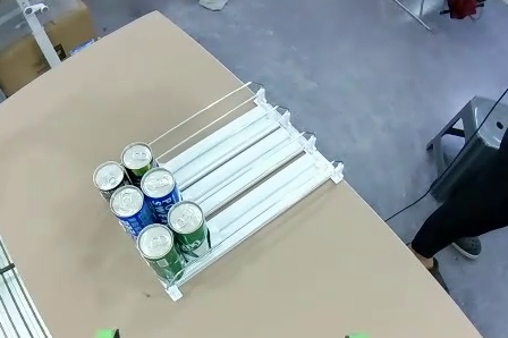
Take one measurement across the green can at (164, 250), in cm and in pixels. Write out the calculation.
Physical size ≈ 4.4 cm
Edges: (147, 259), (176, 246)
Size in pixels = √((176 − 147)² + (259 − 246)²) = 32 px
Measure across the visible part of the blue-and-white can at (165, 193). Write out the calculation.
Physical size ≈ 4.9 cm
Edges: (147, 202), (177, 188)
Size in pixels = √((177 − 147)² + (202 − 188)²) = 33 px
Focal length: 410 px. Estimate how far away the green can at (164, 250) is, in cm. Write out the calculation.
Depth = focal length × physical size / size in pixels = 410 × 4.4 / 32 = 56.4 cm
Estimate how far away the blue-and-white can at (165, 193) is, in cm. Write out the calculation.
Depth = focal length × physical size / size in pixels = 410 × 4.9 / 33 = 60.9 cm
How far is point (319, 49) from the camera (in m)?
2.022
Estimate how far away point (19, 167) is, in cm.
79.7
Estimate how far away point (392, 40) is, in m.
2.050
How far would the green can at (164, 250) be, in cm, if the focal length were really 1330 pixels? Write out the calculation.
Depth = focal length × physical size / size in pixels = 1330 × 4.4 / 32 = 182.9 cm
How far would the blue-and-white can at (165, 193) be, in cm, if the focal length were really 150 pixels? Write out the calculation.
Depth = focal length × physical size / size in pixels = 150 × 4.9 / 33 = 22.3 cm
